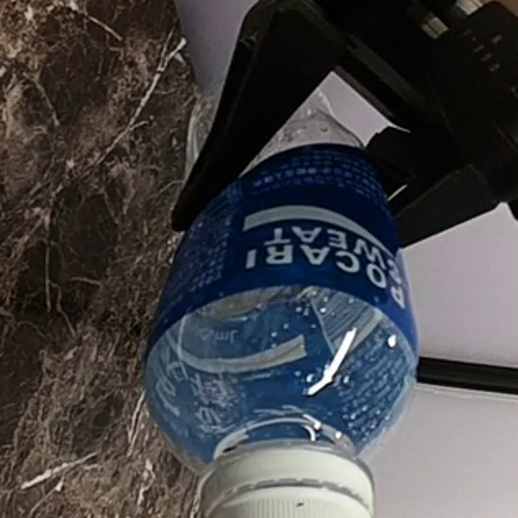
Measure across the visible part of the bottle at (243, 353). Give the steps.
True size: about 5.4 cm
Edges: (152, 336), (412, 387)
Size in pixels = sqrt((412 - 152)^2 + (387 - 336)^2) = 265 px
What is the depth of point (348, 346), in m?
0.10
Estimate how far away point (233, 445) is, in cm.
10.0
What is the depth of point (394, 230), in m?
0.13
